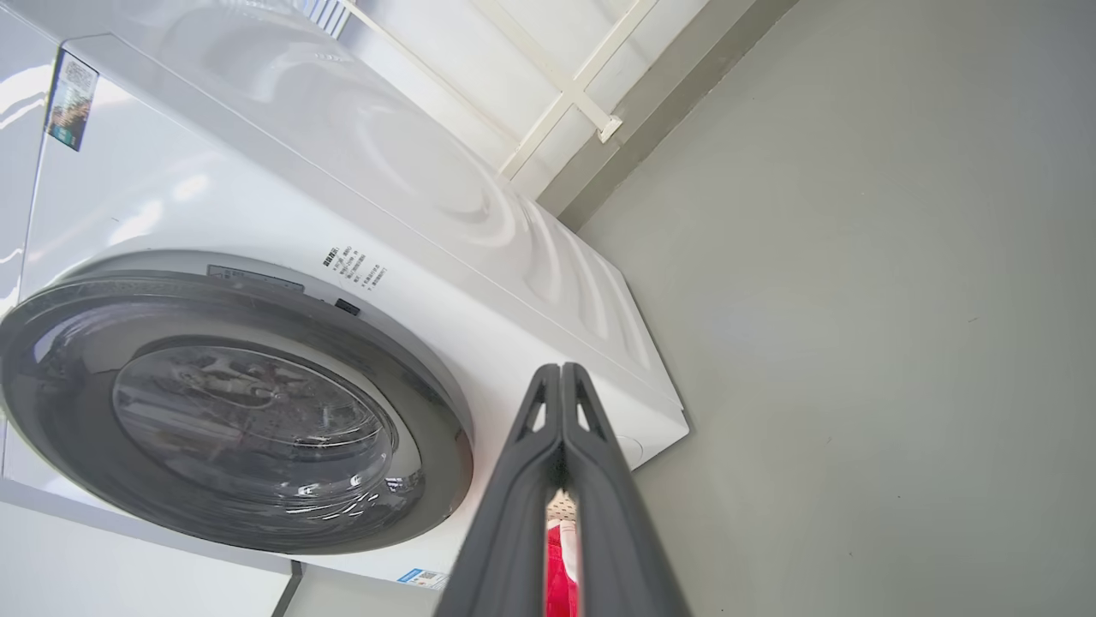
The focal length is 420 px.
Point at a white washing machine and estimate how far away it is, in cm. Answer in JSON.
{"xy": [294, 298], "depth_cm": 35.8}
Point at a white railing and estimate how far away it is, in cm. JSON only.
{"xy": [572, 84], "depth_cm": 111.6}
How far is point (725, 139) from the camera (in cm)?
89.7
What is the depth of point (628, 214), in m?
1.063
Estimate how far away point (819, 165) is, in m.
0.653
